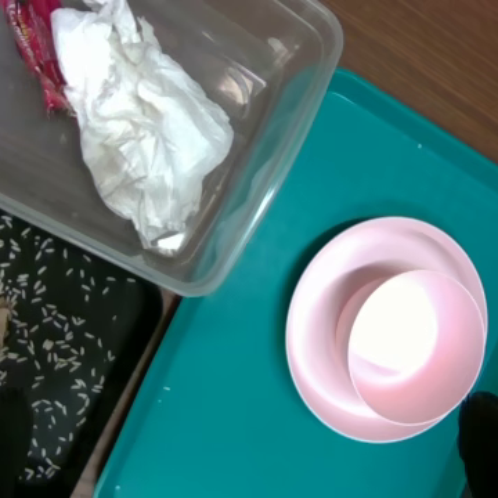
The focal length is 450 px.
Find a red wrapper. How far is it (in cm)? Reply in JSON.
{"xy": [32, 35], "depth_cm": 27.2}
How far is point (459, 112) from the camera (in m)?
0.41
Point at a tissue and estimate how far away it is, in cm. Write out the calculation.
Location: (155, 129)
Edge pixels: (53, 27), (199, 198)
Span in pixels = sqrt((199 - 53)**2 + (198 - 27)**2) = 225 px
True span ~ 14.0 cm
Distance from the camera = focal length * true span / span in pixels = 450 * 14.0 / 225 = 28.0 cm
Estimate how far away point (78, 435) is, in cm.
33.2
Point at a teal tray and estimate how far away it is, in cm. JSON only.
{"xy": [223, 436], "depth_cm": 35.9}
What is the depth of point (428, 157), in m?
0.40
